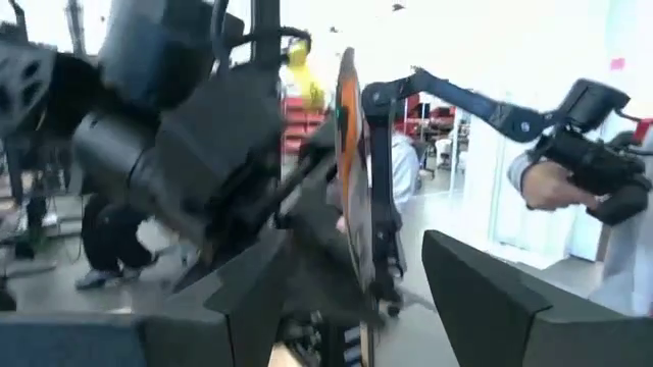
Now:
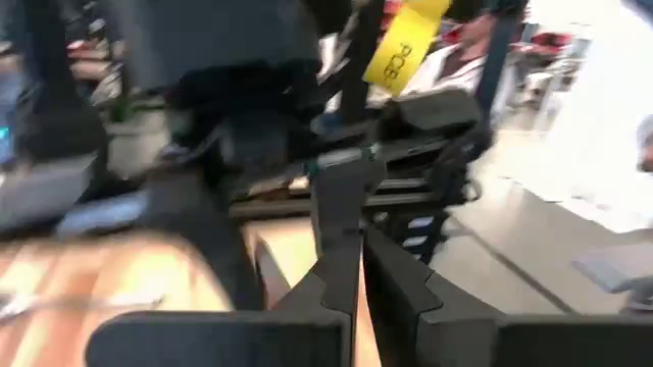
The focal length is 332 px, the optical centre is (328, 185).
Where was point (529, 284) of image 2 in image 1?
hidden
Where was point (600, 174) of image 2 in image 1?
[513, 219]
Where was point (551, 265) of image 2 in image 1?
hidden
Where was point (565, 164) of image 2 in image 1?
[484, 215]
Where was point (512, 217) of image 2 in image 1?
hidden
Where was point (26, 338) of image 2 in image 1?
out of view
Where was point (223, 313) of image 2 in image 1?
on the gripper
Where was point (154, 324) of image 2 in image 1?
on the gripper
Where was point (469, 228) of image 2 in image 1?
[416, 293]
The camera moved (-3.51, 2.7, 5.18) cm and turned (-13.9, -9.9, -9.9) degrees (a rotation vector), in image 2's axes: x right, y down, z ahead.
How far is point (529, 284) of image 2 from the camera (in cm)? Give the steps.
Match in image 1: hidden, so can't triangulate
Depth ≈ 157.7 cm
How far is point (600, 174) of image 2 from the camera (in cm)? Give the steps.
Match in image 1: (513, 219)
Lens distortion: small
With the camera's turn undone = (513, 219) rotated by (13.9, 9.9, 9.9) degrees = (592, 178)
Shift in x = 592 − 600 = -8 px, too small to triangulate
Depth ≈ 249.0 cm
